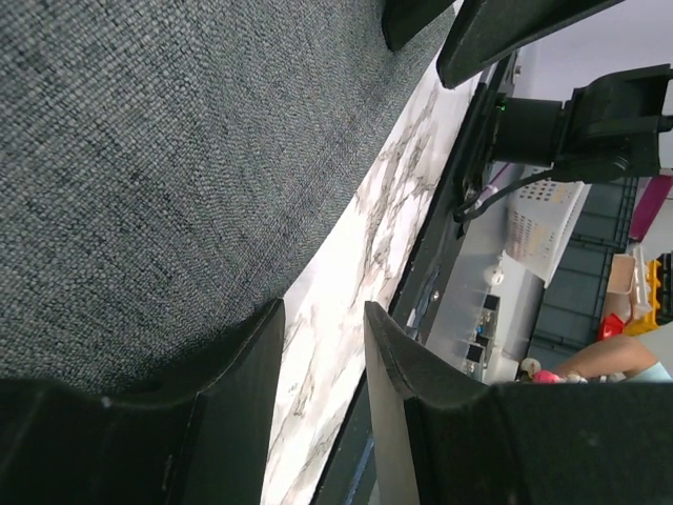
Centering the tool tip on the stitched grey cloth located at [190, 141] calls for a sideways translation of 3 cm left.
